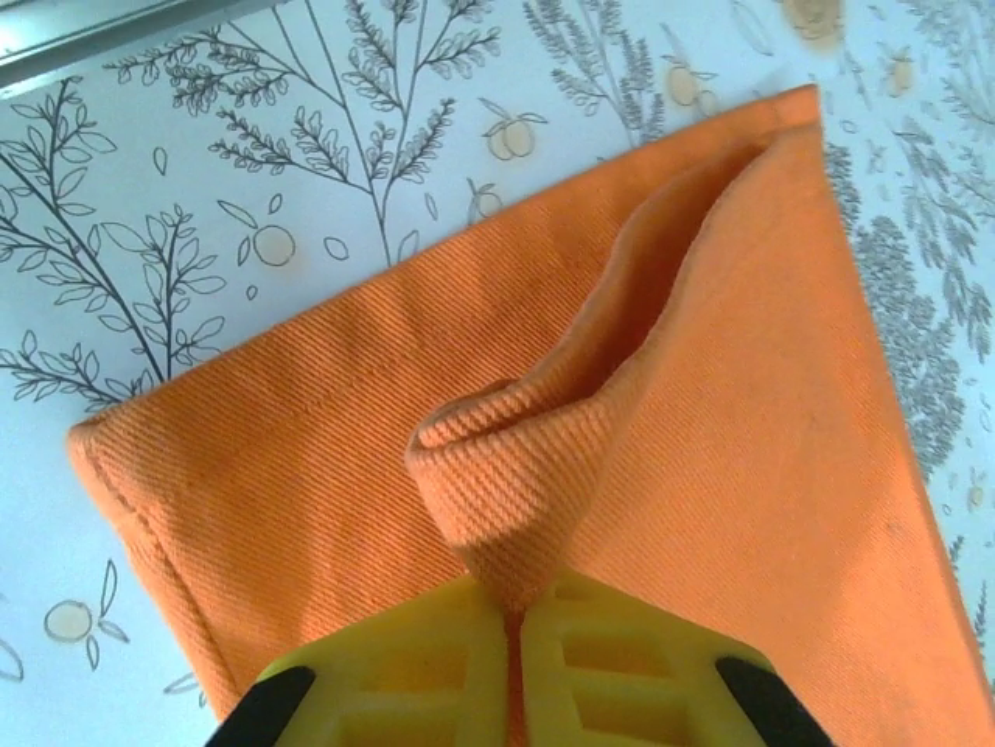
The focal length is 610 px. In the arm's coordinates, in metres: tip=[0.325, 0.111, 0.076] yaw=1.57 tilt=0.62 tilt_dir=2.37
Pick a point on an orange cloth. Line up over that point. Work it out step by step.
Orange cloth: pixel (689, 439)
Where the gripper would land: (404, 511)
Error right in the image ≈ 0.079 m
Error up in the image ≈ 0.013 m
Image right, in the arm's axes = (cos(yaw), sin(yaw)) = (cos(1.57), sin(1.57)) = (0.001, 1.000)
Image up, in the arm's axes = (-sin(yaw), cos(yaw)) = (-1.000, 0.001)
Move = error right * image right + error up * image up = 0.079 * (0.001, 1.000) + 0.013 * (-1.000, 0.001) = (-0.013, 0.079) m
Goal = tip + move = (0.325, 0.111) + (-0.013, 0.079) = (0.312, 0.190) m
Distance to move = sqrt((-0.013)^2 + 0.079^2) = 0.080 m
Lined up before the move (within 0.02 m)? 0.080 >= 0.02, so no
